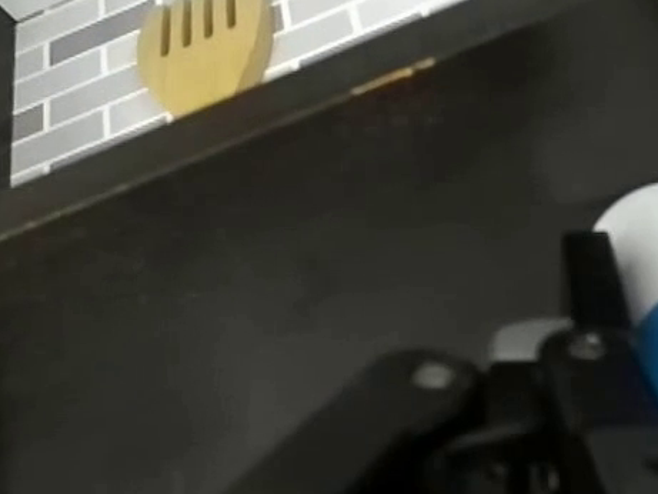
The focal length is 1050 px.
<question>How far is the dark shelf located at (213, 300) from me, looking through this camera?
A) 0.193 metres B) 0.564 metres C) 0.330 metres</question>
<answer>A) 0.193 metres</answer>
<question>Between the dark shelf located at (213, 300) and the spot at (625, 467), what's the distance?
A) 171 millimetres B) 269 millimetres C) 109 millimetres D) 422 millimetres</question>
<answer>C) 109 millimetres</answer>
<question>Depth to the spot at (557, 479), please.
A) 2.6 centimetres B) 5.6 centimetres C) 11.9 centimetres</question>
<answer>C) 11.9 centimetres</answer>
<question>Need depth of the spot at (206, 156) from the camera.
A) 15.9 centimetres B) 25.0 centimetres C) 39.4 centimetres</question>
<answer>A) 15.9 centimetres</answer>
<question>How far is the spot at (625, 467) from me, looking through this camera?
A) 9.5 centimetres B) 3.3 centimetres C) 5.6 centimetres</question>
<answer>A) 9.5 centimetres</answer>
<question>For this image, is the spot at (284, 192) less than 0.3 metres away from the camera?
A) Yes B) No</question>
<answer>A) Yes</answer>
